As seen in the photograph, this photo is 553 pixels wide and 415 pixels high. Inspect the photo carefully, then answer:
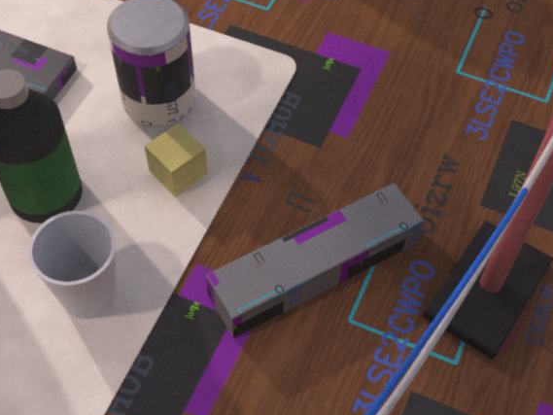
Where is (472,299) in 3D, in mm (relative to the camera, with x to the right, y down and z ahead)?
(168, 79, 734)

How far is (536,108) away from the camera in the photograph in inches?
34.31

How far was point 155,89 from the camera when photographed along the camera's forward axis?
797 mm

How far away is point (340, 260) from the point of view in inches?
28.54

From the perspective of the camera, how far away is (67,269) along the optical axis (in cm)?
73.9

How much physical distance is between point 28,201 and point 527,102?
500mm

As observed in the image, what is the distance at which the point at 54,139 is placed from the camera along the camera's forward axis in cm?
71.1

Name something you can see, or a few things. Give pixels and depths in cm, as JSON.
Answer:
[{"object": "bottle", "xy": [28, 149], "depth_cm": 69.6}, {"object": "cup", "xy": [77, 259], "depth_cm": 73.8}, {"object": "box", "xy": [23, 58], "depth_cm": 86.5}, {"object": "cube", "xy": [176, 159], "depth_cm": 77.6}]

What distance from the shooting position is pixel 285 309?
2.419 ft

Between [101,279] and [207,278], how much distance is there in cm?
8.9

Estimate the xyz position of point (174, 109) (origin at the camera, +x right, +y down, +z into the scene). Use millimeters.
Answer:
(-98, -95, 828)

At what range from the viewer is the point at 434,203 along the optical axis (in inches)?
31.71

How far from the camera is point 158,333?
72.8 centimetres

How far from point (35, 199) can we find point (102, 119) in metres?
0.134

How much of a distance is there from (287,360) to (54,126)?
272 mm
